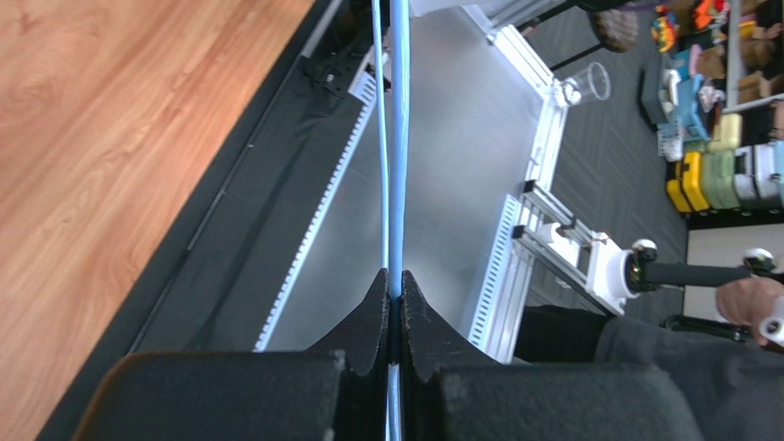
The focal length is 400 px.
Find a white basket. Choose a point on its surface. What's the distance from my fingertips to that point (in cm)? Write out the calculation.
Where the fingertips would meet: at (395, 275), depth ~ 14.9 cm
White basket: at (670, 130), depth ~ 336.4 cm
Ahead = object depth - fingertip depth = 336.4 - 14.9 = 321.5 cm
Right of the fingertips ~ 233.7 cm
Down from the fingertips ~ -81.9 cm
Distance = sqrt(ahead**2 + right**2 + down**2) = sqrt(321.5**2 + 233.7**2 + (-81.9)**2) = 405.8 cm
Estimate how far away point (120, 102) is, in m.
0.426
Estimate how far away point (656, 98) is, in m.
3.203
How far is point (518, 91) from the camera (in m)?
0.868
